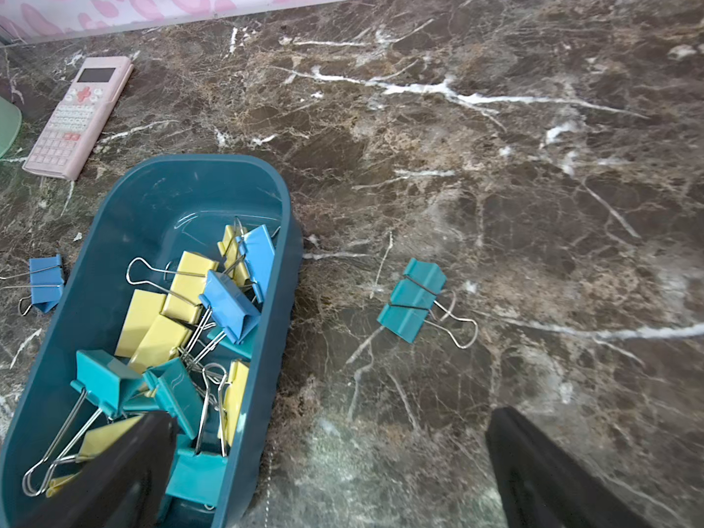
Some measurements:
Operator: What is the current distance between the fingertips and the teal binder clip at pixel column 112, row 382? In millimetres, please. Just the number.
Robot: 200
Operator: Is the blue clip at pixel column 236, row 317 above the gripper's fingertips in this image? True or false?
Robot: True
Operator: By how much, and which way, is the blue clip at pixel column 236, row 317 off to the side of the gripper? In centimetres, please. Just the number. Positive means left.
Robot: +6.4
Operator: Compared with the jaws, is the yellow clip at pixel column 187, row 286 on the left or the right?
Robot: left
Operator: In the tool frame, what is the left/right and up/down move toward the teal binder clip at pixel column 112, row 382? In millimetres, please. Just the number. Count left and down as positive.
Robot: (+147, +93)
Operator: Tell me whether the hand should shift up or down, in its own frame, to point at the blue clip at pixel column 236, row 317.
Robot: down
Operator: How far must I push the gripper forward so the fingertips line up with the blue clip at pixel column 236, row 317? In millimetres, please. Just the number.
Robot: 122
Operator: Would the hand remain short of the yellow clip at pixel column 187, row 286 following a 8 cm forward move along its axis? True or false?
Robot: True
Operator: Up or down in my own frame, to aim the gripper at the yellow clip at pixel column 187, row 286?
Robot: down
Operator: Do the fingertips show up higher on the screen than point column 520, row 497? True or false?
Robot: True
